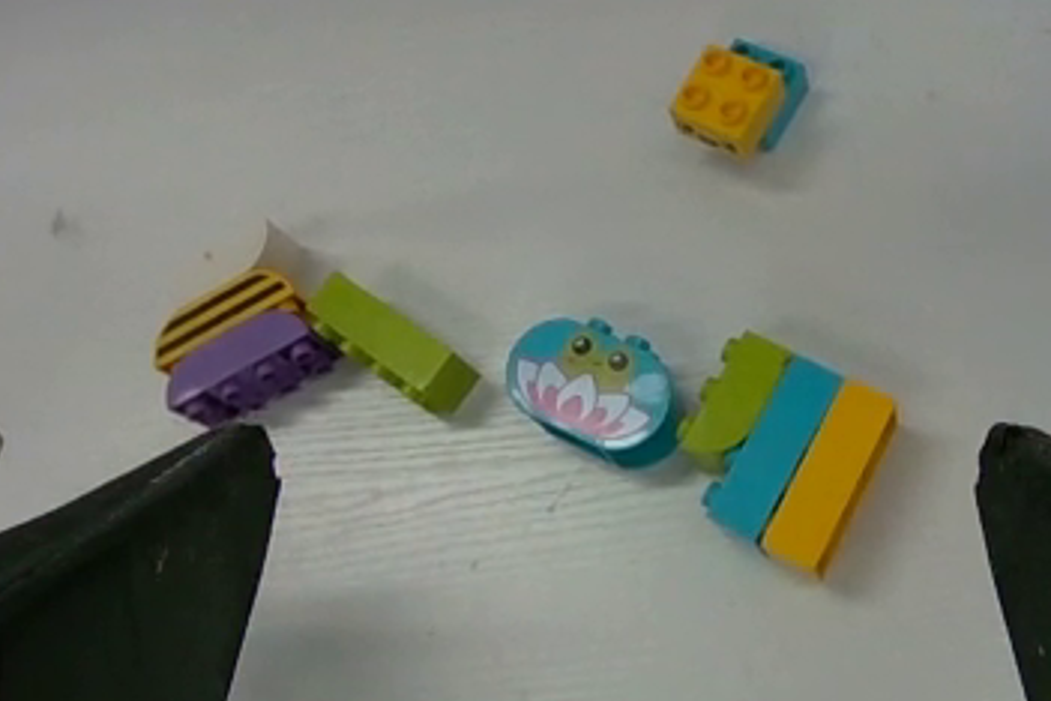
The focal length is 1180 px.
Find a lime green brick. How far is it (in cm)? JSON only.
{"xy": [372, 334], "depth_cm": 44.4}
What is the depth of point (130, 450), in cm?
48.3
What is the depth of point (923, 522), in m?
0.403
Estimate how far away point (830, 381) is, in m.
0.396
